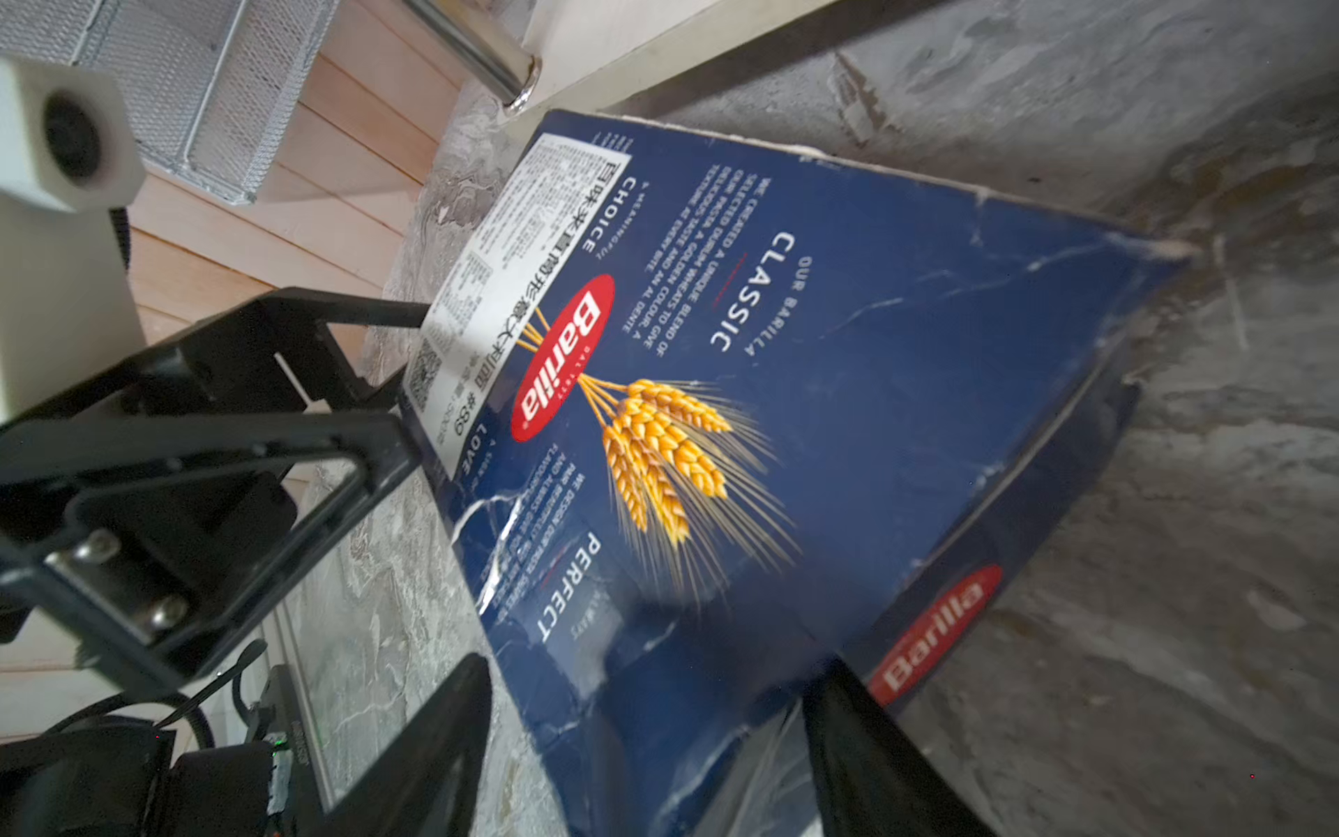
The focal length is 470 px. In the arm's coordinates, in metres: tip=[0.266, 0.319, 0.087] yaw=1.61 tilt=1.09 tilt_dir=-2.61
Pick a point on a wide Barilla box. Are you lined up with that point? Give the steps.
Wide Barilla box: pixel (769, 399)
Spot straight below the gripper: (631, 677)
Error right in the image ≈ 0.037 m
Error up in the image ≈ 0.047 m
Image right, in the arm's axes = (cos(yaw), sin(yaw)) = (cos(1.61), sin(1.61)) = (-0.039, 0.999)
Image up, in the arm's axes = (-sin(yaw), cos(yaw)) = (-0.999, -0.039)
Move = error right * image right + error up * image up = 0.037 * (-0.039, 0.999) + 0.047 * (-0.999, -0.039) = (-0.048, 0.035) m
New position = tip + move = (0.266, 0.319) + (-0.048, 0.035) = (0.218, 0.354) m
Length of the move = sqrt((-0.048)^2 + 0.035^2) = 0.059 m
Lined up (within 0.02 m)? 0.059 >= 0.02, so no
